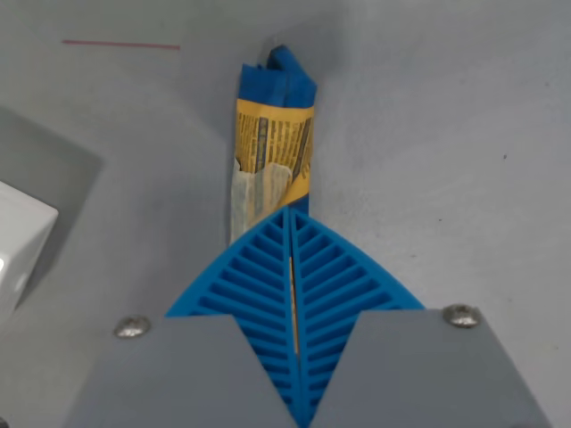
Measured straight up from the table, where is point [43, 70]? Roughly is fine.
0 mm
